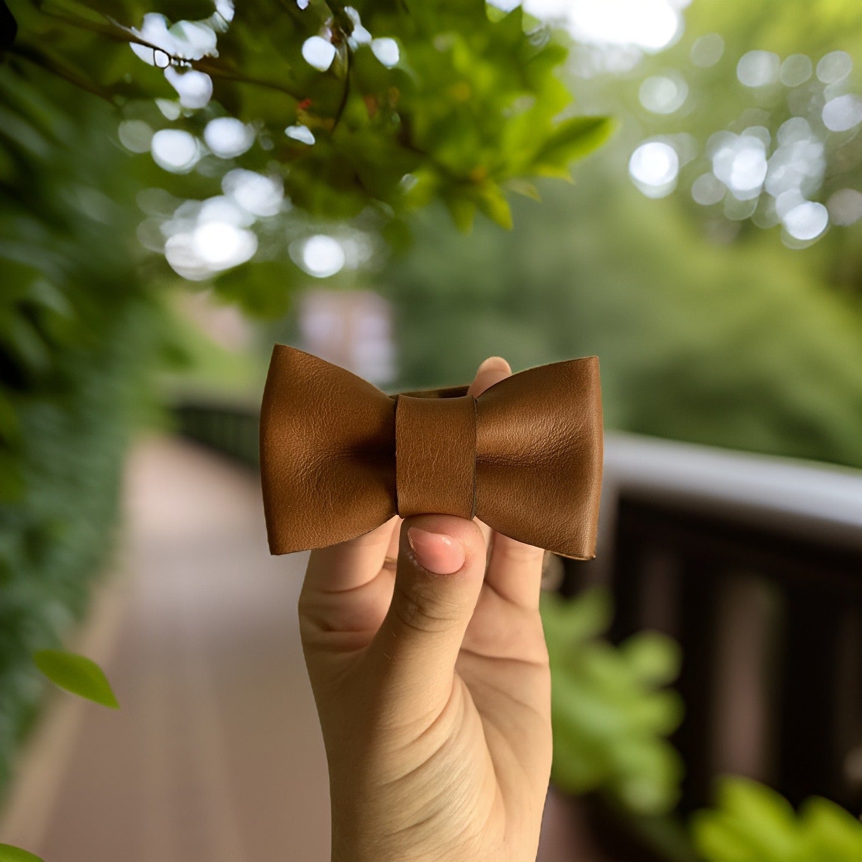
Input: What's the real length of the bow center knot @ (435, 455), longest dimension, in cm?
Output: 2.8
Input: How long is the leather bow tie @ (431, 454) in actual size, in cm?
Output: 8.6
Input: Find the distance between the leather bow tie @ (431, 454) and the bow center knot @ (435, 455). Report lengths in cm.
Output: 0.1
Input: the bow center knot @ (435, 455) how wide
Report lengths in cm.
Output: 2.0
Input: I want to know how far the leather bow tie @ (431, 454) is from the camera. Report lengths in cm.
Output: 22.3
